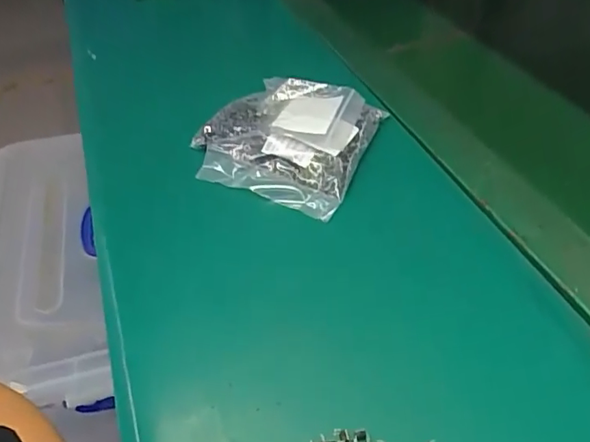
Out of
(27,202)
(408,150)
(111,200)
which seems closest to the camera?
(408,150)

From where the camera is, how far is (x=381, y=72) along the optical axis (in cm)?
76.9

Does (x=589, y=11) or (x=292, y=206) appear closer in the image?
(x=292, y=206)

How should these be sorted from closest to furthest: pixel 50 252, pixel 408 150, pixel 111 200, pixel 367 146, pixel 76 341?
pixel 408 150 < pixel 367 146 < pixel 111 200 < pixel 76 341 < pixel 50 252

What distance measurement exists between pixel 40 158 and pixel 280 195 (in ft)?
2.376

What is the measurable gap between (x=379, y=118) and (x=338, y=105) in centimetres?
5.5

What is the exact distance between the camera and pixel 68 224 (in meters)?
0.916

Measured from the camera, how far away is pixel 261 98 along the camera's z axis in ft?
1.688

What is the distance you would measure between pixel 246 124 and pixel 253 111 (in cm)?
1.8

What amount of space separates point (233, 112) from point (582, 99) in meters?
0.776

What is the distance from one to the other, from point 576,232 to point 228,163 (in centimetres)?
28.6

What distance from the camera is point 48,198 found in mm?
953

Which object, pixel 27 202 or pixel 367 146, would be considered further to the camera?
pixel 27 202

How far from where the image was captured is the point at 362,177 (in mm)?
457

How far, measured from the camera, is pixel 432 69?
0.863m

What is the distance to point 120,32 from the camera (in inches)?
31.05

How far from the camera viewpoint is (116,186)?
692 millimetres

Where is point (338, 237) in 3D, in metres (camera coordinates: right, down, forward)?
(0.037, 0.014, 0.445)

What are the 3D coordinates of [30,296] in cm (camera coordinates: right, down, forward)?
(-41.2, 11.8, 81.9)

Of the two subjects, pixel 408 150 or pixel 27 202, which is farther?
pixel 27 202

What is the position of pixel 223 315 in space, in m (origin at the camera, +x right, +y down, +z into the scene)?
(-0.076, 0.100, 0.557)

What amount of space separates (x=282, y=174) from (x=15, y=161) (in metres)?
0.763

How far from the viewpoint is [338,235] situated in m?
0.442
